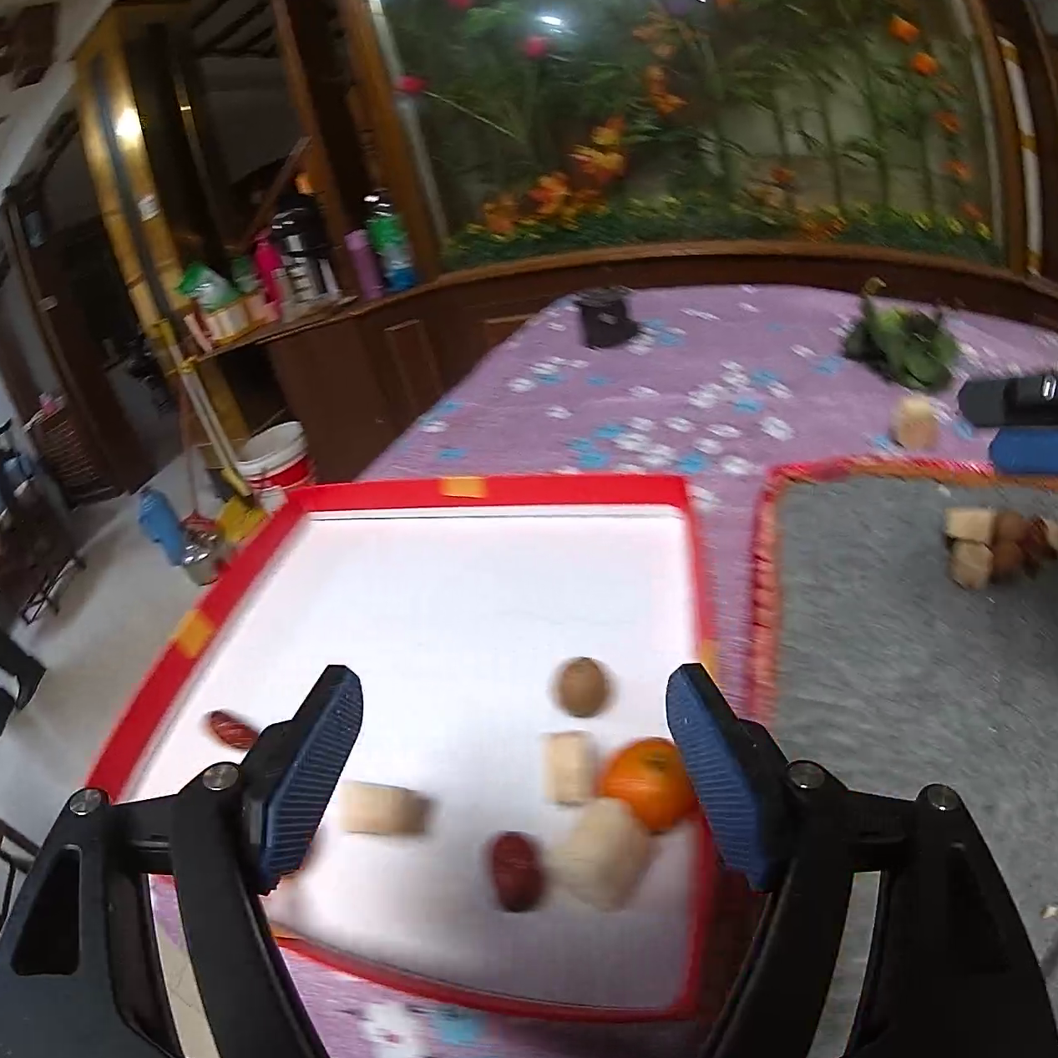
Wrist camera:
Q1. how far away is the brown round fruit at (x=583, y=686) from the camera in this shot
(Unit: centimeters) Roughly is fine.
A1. That's 19 centimeters.

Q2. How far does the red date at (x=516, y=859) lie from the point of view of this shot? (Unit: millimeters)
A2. Roughly 138 millimeters from the viewpoint.

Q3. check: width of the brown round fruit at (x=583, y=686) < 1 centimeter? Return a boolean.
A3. false

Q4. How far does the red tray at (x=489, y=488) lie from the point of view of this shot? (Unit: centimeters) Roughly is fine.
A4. 31 centimeters from the camera.

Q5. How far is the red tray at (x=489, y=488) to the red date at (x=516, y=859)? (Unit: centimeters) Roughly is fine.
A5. About 21 centimeters, straight-line.

